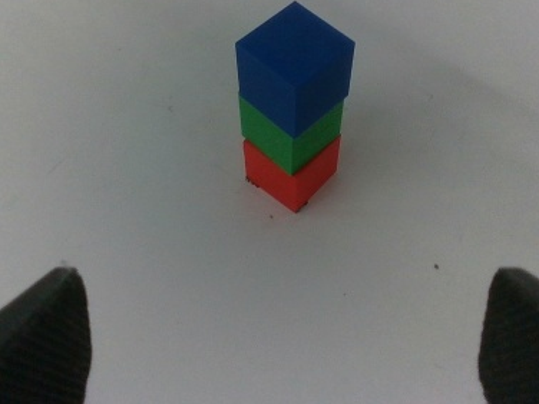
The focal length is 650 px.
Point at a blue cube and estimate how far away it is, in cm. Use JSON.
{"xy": [294, 53], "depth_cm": 36.4}
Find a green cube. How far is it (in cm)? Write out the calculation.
Pixel: (290, 152)
Edge pixels: (242, 134), (333, 139)
Apparent span = √((333 − 242)² + (139 − 134)²) = 91 px
Real span ≈ 6.1 cm
Distance = focal length × real span / apparent span = 650 × 6.1 / 91 = 43.6 cm
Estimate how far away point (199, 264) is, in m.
0.45
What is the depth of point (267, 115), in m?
0.40
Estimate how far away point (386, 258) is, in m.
0.45
